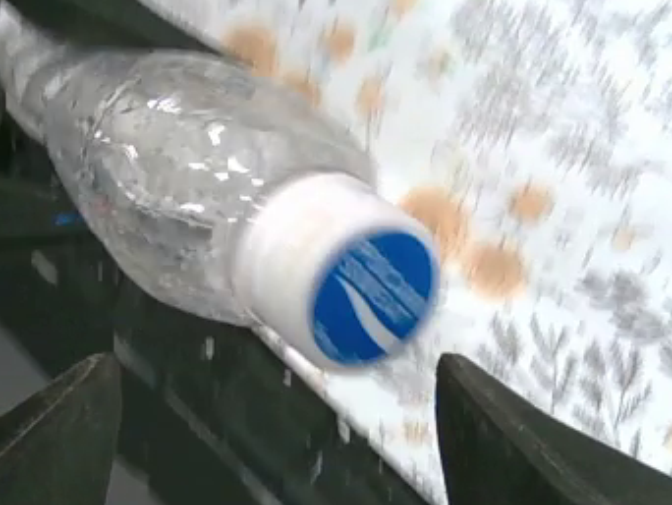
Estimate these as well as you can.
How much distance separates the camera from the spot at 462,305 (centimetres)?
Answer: I'd say 41.3cm.
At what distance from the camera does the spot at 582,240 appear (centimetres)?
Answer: The spot at 582,240 sits about 39.7cm away.
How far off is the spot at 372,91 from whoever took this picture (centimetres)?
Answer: Its depth is about 43.0cm.
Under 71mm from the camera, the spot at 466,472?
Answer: no
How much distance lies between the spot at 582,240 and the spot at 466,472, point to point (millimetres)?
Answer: approx 294mm
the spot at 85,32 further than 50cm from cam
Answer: no
